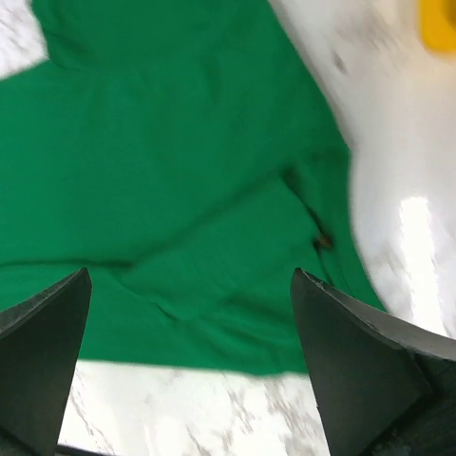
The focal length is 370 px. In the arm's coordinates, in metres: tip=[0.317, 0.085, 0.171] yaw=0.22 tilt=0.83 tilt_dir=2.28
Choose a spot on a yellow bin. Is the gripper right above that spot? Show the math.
Yellow bin: pixel (454, 24)
Spot straight below the gripper: (282, 227)
Gap right in the image ≈ 0.100 m
Gap up in the image ≈ 0.127 m
Image right, in the arm's axes = (cos(yaw), sin(yaw)) = (cos(0.22), sin(0.22)) = (0.976, 0.218)
Image up, in the arm's axes = (-sin(yaw), cos(yaw)) = (-0.218, 0.976)
Move = gap right × image right + gap up × image up = 0.100 × (0.976, 0.218) + 0.127 × (-0.218, 0.976) = (0.070, 0.146) m
Goal = tip + move = (0.317, 0.085) + (0.070, 0.146) = (0.387, 0.231) m
Distance to move = √(0.070² + 0.146²) = 0.162 m
Lined up (within 0.02 m)? 0.162 ≥ 0.02, so no
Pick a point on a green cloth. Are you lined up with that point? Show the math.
Green cloth: pixel (169, 157)
Spot straight below the gripper: (282, 227)
Gap right in the image ≈ -0.097 m
Gap up in the image ≈ 0.055 m
Image right, in the arm's axes = (cos(yaw), sin(yaw)) = (cos(0.22), sin(0.22)) = (0.976, 0.218)
Image up, in the arm's axes = (-sin(yaw), cos(yaw)) = (-0.218, 0.976)
Move = gap right × image right + gap up × image up = -0.097 × (0.976, 0.218) + 0.055 × (-0.218, 0.976) = (-0.107, 0.033) m
Goal = tip + move = (0.317, 0.085) + (-0.107, 0.033) = (0.210, 0.118) m
Distance to move = √((-0.107)² + 0.033²) = 0.112 m
Lined up (within 0.02 m)? 0.112 ≥ 0.02, so no
